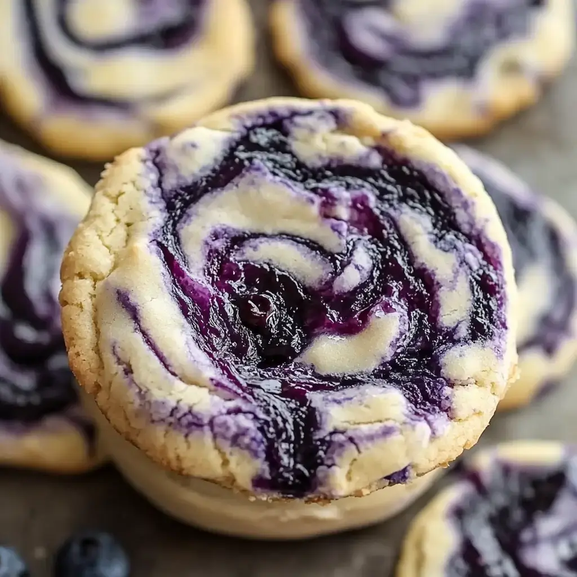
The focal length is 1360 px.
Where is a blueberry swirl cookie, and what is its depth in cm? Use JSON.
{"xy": [292, 299], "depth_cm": 22.7}
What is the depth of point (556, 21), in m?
0.32
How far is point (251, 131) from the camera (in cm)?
23.8
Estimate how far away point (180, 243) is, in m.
0.23
